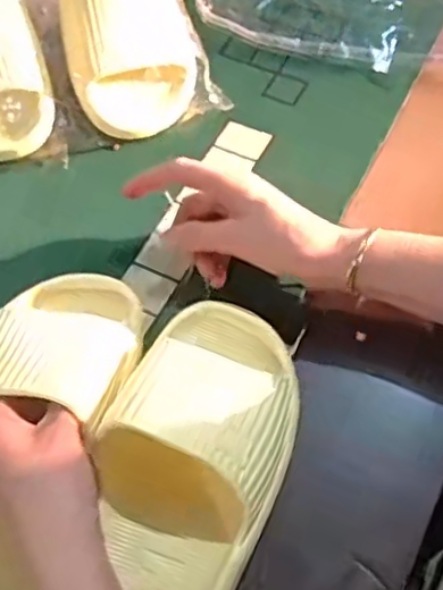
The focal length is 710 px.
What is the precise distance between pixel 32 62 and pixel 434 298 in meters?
0.368

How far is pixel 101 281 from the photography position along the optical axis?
499 millimetres

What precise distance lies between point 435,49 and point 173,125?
0.799 feet

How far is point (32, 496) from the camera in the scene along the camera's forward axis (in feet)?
1.208

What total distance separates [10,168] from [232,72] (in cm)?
20.5

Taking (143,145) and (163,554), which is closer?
(163,554)

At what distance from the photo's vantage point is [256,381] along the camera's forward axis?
1.435ft

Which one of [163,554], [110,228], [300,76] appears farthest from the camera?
[300,76]

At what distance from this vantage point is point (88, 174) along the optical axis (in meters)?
0.582

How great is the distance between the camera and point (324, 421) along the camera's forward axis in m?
0.468

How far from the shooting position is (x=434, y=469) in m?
0.453

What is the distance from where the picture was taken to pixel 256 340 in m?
0.468

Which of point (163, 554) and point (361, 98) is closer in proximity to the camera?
point (163, 554)

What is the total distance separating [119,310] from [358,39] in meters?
0.335

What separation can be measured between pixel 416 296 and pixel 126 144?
0.275 metres

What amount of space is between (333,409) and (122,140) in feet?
0.914

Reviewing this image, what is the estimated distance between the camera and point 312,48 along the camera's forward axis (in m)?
0.624

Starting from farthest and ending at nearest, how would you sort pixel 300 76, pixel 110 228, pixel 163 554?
1. pixel 300 76
2. pixel 110 228
3. pixel 163 554

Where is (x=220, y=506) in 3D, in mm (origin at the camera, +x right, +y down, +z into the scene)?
(0, 125, 429)

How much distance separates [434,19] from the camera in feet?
1.980

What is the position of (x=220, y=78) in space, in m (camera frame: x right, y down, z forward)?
(0.000, -0.188, 0.609)

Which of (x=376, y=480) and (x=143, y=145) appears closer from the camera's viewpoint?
(x=376, y=480)

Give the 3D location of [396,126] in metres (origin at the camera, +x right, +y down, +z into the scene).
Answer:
(0.147, -0.141, 0.580)
